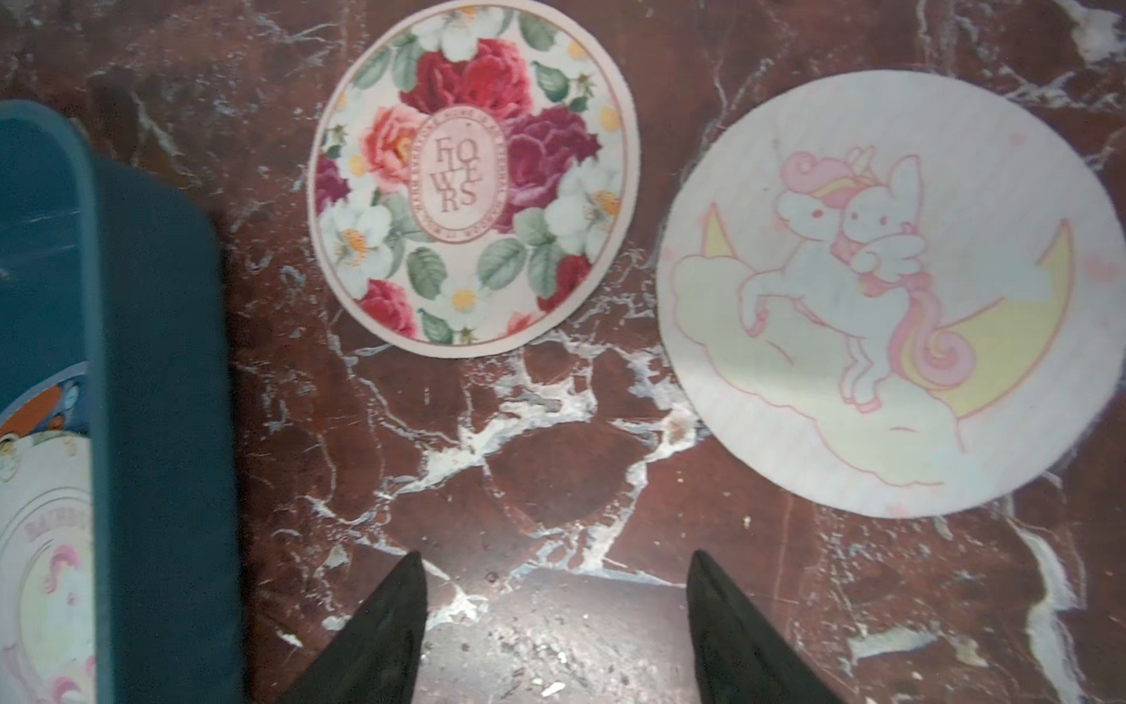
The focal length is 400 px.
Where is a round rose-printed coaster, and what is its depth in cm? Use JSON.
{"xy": [475, 162], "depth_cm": 20.5}
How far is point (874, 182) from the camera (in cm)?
17.4
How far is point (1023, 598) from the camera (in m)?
0.157
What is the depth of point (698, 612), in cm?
8.7
